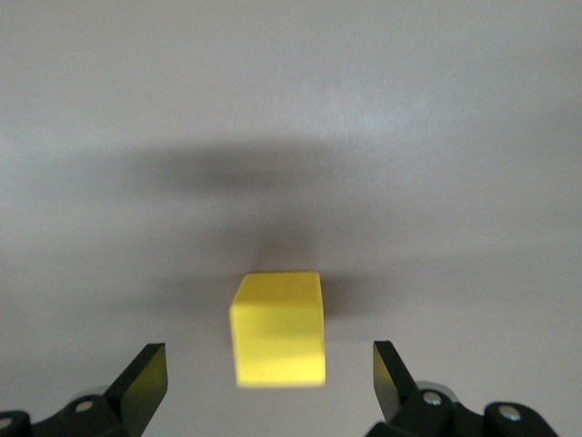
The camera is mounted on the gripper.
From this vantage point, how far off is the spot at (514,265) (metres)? Roughly 0.225 m.
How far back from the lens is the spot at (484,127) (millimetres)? Roughly 208 mm.
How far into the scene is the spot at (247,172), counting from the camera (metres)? Roughly 0.219 m.
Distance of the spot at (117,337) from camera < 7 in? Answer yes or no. No.
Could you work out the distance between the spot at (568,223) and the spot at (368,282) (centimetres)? Roughly 13.0 cm.
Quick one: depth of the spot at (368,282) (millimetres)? Roughly 231 mm.
